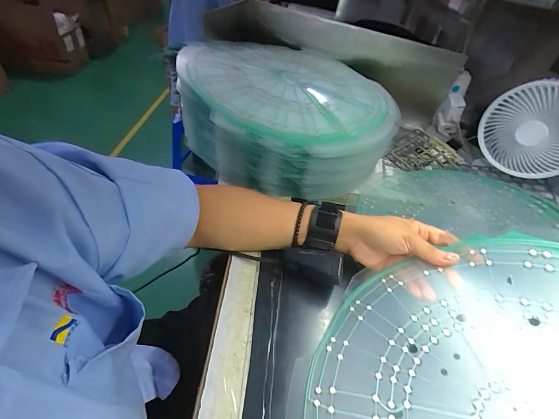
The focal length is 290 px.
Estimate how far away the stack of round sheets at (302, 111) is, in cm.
52.2
